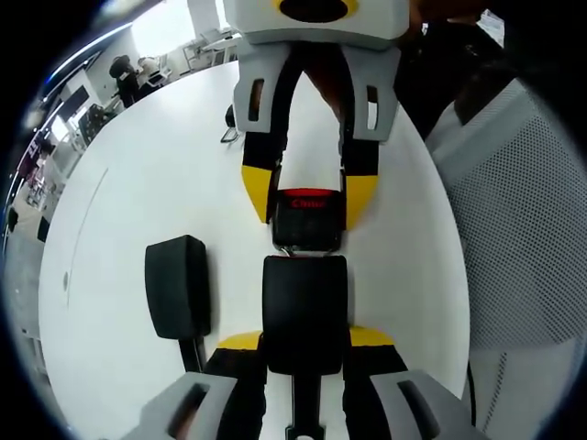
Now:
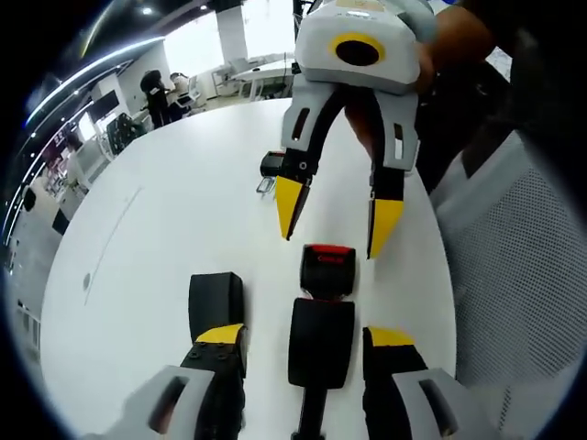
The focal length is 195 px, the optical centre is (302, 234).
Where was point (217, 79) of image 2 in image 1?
[189, 53]
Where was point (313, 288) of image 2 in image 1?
[289, 244]
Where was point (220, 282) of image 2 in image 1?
[176, 249]
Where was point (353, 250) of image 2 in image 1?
[337, 192]
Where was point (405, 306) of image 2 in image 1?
[408, 261]
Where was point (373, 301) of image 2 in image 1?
[368, 256]
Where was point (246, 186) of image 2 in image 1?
[210, 140]
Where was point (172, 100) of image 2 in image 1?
[143, 81]
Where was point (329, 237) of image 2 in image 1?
[307, 181]
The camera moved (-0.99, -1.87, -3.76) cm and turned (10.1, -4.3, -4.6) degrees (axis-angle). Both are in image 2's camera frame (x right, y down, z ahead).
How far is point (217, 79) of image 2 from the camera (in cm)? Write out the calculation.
Match in image 1: (189, 53)
Lens distortion: too large to triangulate
Depth ≈ 286.8 cm
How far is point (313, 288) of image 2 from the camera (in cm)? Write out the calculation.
Match in image 1: (289, 244)
Lens distortion: small
With the camera's turn undone = (289, 244) rotated by (-10.1, 4.3, 4.6) degrees = (301, 279)
Disparity in x = 301 - 313 = -12 px
Pixels from centre = 301 - 302 = -1 px
Depth = (focal length · move right - pixels from centre · move ahead) / disparity = (195 · (-0.99) - (-1) · (-3.76)) / (-12) = (-193.05 - 3.76) / (-12) = -196.81 / (-12) = 16.4 cm
